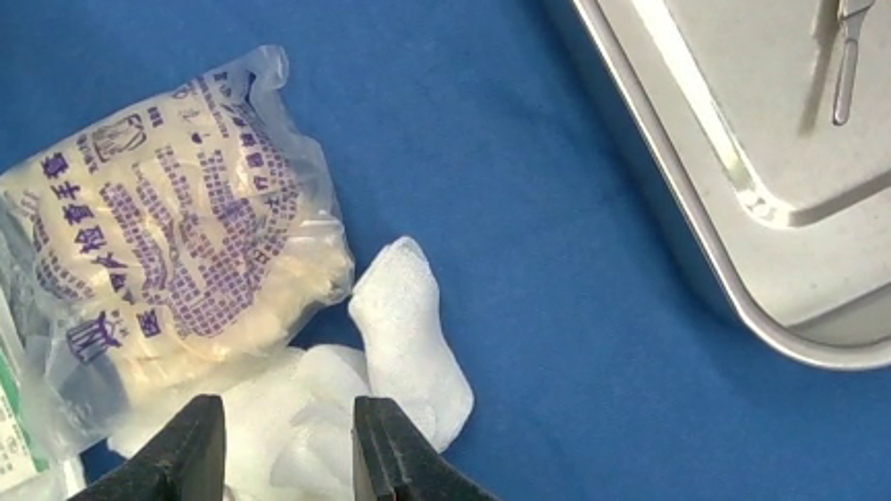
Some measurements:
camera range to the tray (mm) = 231
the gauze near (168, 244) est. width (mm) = 95
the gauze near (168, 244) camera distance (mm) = 210
